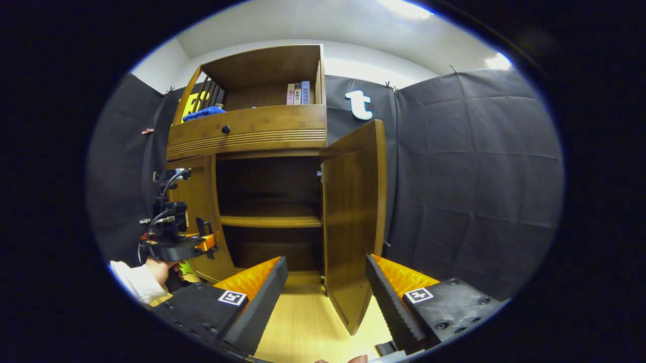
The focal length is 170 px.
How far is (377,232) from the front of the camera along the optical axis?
6.53 inches

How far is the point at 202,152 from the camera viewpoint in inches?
15.08

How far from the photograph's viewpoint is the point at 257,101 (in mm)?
758

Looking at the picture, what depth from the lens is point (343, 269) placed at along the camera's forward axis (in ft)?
0.938

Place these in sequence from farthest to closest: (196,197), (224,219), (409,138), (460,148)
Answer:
(409,138)
(460,148)
(224,219)
(196,197)

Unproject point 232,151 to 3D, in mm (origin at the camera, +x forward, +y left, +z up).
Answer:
(399, 260, 109)

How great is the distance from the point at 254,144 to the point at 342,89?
0.981 metres

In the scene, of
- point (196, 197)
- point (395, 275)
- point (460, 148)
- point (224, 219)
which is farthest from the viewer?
point (460, 148)

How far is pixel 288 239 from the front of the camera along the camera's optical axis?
845 millimetres

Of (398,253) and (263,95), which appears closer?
(263,95)

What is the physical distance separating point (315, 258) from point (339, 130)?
0.889 m

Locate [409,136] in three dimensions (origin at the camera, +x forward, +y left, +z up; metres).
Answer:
(1.008, -0.613, 0.397)

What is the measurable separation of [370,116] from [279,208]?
0.947 metres

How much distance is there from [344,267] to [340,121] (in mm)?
1007

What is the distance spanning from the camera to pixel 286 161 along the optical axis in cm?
82.0

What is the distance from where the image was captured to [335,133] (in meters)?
1.022

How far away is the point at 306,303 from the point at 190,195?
598 millimetres

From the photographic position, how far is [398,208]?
43.04 inches

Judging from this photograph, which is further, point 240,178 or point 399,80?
point 399,80

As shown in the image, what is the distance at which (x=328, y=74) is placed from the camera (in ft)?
3.311

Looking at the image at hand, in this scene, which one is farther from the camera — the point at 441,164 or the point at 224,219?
the point at 441,164

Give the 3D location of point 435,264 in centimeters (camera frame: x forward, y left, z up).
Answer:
(72.1, -70.1, -56.6)

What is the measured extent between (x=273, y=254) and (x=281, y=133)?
0.657 m
